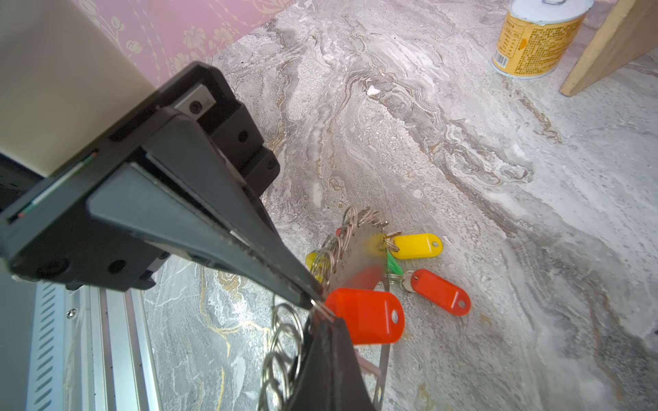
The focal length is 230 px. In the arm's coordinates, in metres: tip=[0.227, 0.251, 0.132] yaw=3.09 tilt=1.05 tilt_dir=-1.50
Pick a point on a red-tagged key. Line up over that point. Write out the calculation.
Red-tagged key: at (363, 315)
Where the gripper would land: (359, 345)
Gap right in the picture ≈ 0.014 m
Gap up in the picture ≈ 0.007 m
Picture right, in the arm's axes = (cos(yaw), sin(yaw)) = (cos(3.09), sin(3.09)) = (-0.999, 0.052)
Picture up, in the arm's axes = (-sin(yaw), cos(yaw)) = (-0.052, -0.999)
Move = gap right × picture right + gap up × picture up = 0.014 × (-0.999, 0.052) + 0.007 × (-0.052, -0.999) = (-0.014, -0.006) m
New position = tip + move = (0.227, 0.251) + (-0.014, -0.006) = (0.213, 0.245) m
Distance to move = √((-0.014)² + (-0.006)²) = 0.015 m
Lined up already (within 0.02 m)? 0.015 < 0.02, so yes
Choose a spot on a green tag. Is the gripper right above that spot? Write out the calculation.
Green tag: at (393, 264)
Where the gripper would land: (359, 345)
Gap right in the picture ≈ 0.037 m
Gap up in the picture ≈ 0.060 m
Picture right, in the arm's axes = (cos(yaw), sin(yaw)) = (cos(3.09), sin(3.09)) = (-0.999, 0.052)
Picture up, in the arm's axes = (-sin(yaw), cos(yaw)) = (-0.052, -0.999)
Move = gap right × picture right + gap up × picture up = 0.037 × (-0.999, 0.052) + 0.060 × (-0.052, -0.999) = (-0.040, -0.058) m
New position = tip + move = (0.227, 0.251) + (-0.040, -0.058) = (0.187, 0.193) m
Distance to move = √((-0.040)² + (-0.058)²) = 0.070 m
Lined up (within 0.02 m)? 0.070 ≥ 0.02, so no
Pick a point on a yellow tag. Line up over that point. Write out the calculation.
Yellow tag: at (415, 245)
Where the gripper would land: (359, 345)
Gap right in the picture ≈ 0.057 m
Gap up in the picture ≈ 0.072 m
Picture right, in the arm's axes = (cos(yaw), sin(yaw)) = (cos(3.09), sin(3.09)) = (-0.999, 0.052)
Picture up, in the arm's axes = (-sin(yaw), cos(yaw)) = (-0.052, -0.999)
Move = gap right × picture right + gap up × picture up = 0.057 × (-0.999, 0.052) + 0.072 × (-0.052, -0.999) = (-0.061, -0.069) m
New position = tip + move = (0.227, 0.251) + (-0.061, -0.069) = (0.166, 0.182) m
Distance to move = √((-0.061)² + (-0.069)²) = 0.092 m
Lined up already (within 0.02 m)? 0.092 ≥ 0.02, so no
